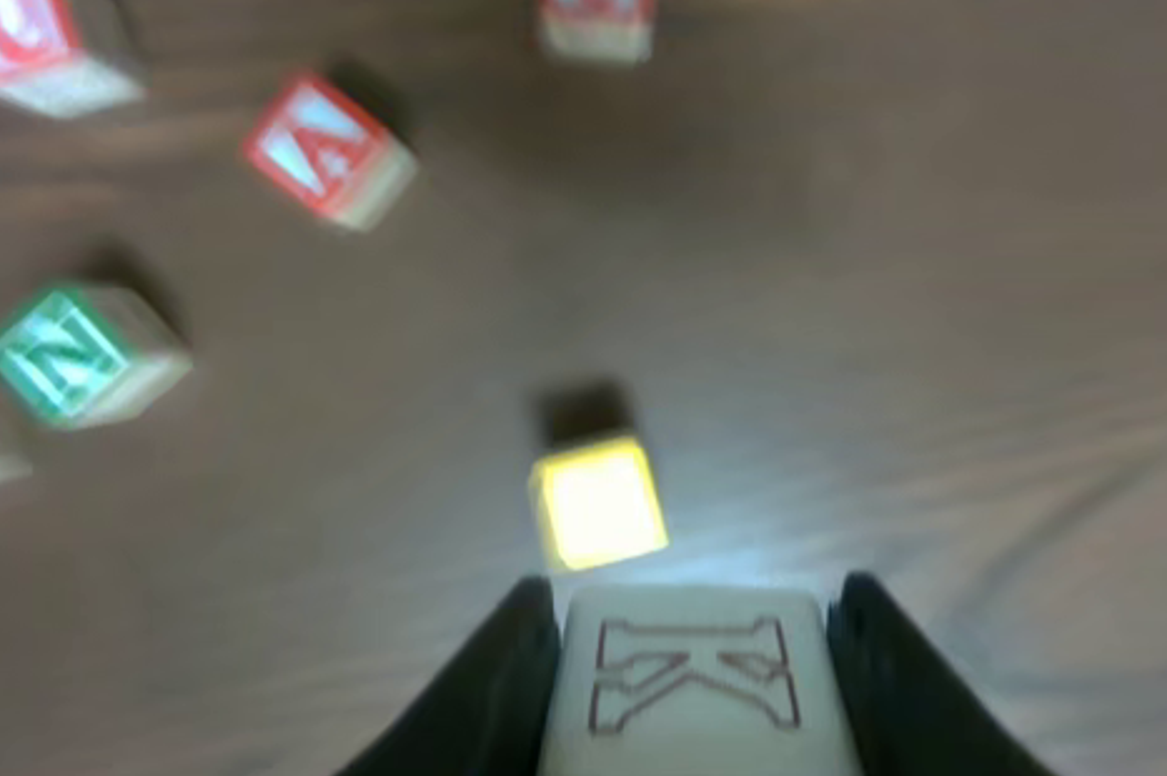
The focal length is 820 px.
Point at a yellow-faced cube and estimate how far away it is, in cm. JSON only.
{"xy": [599, 509], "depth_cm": 23.1}
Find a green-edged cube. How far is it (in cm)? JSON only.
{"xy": [86, 354], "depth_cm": 22.1}
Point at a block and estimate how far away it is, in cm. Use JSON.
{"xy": [31, 23], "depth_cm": 21.8}
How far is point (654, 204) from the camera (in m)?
0.261
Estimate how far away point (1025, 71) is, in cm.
26.7
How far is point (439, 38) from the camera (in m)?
0.255
